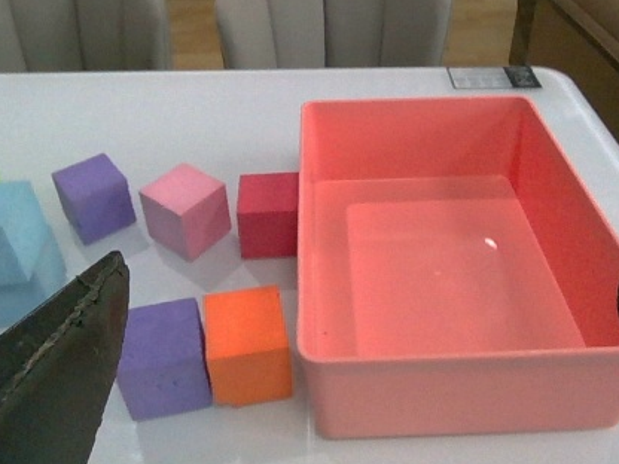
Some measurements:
Aligning the claw with the orange cube near column 246, row 338 in the gripper's own frame takes 6.6 cm left and 26.9 cm down.
The forward offset of the orange cube near column 246, row 338 from the gripper's fingertips along the approach axis is 22.8 cm.
The distance separating the purple cube near column 161, row 375 from the fingertips is 37.0 cm.
